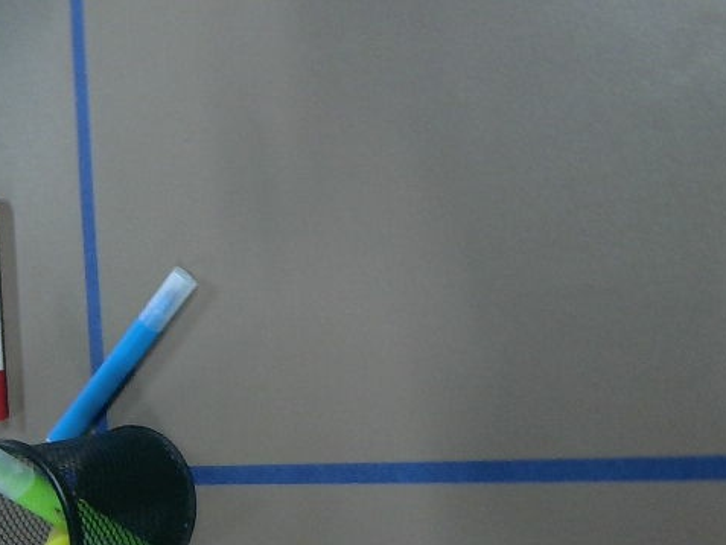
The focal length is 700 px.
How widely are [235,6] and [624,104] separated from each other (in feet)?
0.719

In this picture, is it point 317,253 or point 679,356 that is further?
point 317,253

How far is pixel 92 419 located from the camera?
402mm

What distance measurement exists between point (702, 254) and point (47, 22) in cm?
40.7

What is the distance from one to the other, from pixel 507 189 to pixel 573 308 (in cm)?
6.3

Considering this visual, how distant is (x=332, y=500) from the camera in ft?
1.163

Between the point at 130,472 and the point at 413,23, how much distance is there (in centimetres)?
27.4

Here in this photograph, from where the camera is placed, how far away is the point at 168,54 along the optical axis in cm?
41.1

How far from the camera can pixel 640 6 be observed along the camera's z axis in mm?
325

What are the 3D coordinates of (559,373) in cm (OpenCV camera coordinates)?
(8.9, 4.6, 32.4)

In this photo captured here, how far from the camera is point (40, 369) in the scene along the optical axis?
425 mm

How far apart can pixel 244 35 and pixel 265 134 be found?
0.200 feet

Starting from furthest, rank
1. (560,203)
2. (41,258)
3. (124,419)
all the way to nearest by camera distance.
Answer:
(41,258) → (124,419) → (560,203)

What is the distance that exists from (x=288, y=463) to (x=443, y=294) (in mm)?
119

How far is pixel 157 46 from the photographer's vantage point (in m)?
0.415

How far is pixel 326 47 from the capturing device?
37.7 cm

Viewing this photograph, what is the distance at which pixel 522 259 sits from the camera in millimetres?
334

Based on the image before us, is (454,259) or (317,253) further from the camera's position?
(317,253)

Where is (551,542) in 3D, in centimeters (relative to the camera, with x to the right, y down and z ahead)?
(8.4, 12.0, 31.9)

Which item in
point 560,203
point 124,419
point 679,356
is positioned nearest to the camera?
point 679,356

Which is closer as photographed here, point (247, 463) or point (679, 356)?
point (679, 356)

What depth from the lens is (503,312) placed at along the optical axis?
1.098 ft

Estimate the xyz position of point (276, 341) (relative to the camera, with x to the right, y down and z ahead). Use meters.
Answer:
(-0.046, 0.037, 0.372)
